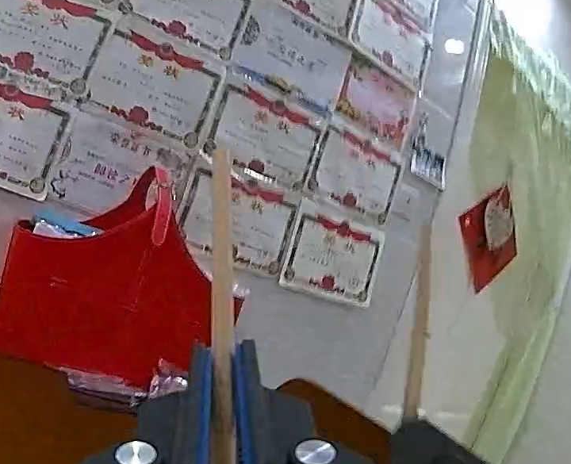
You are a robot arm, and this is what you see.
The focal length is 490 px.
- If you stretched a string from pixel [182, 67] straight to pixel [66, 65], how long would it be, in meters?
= 0.242
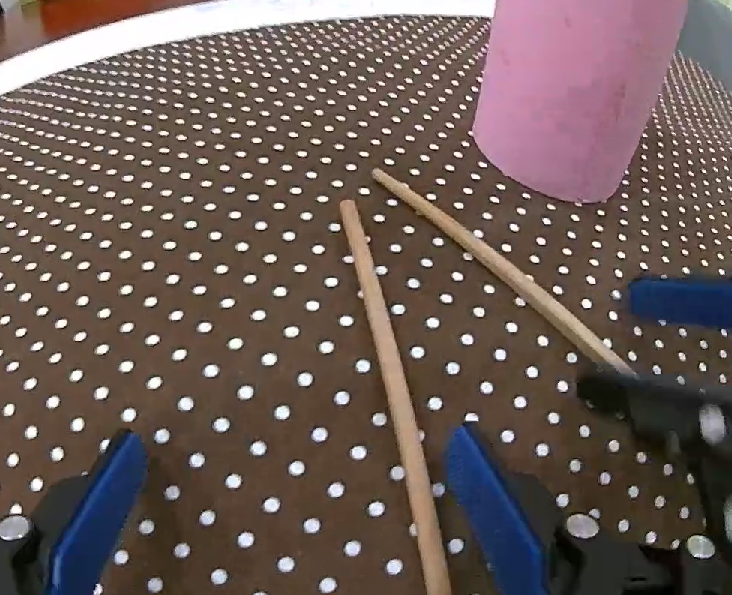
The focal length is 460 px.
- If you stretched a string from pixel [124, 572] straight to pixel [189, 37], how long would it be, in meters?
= 0.329
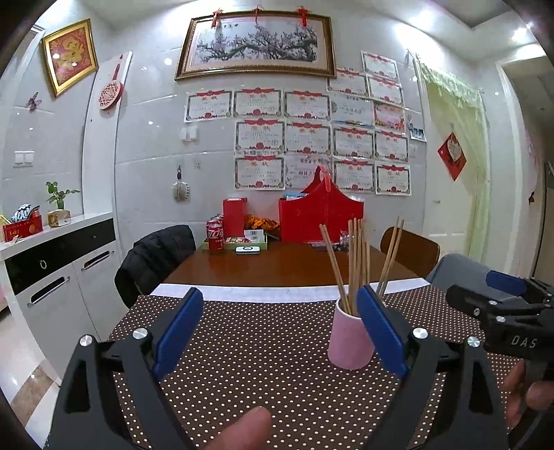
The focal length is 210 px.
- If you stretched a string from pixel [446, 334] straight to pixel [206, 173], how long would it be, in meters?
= 1.233
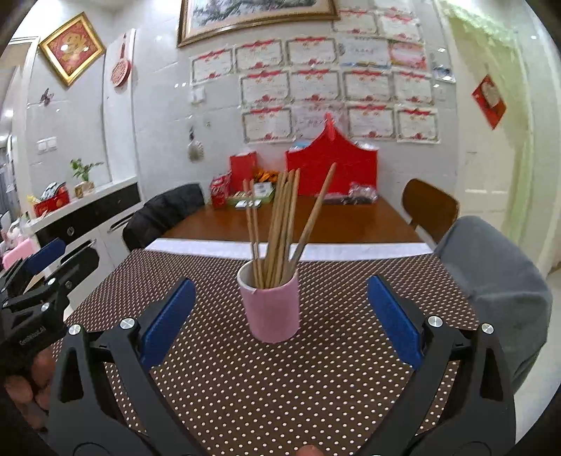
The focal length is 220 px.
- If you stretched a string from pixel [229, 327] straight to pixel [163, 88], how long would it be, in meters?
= 1.411
